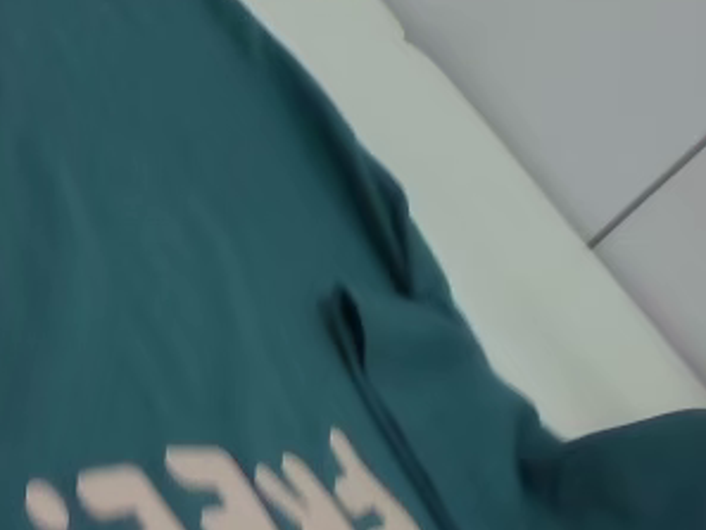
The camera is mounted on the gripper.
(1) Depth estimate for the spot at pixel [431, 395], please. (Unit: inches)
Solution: 21.9
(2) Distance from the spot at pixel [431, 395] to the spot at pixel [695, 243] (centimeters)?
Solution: 41.7
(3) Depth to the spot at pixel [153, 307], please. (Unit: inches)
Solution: 17.9
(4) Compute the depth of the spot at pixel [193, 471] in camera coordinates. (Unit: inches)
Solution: 16.0
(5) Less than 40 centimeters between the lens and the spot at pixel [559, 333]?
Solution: no
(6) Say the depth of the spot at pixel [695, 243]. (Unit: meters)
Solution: 0.926
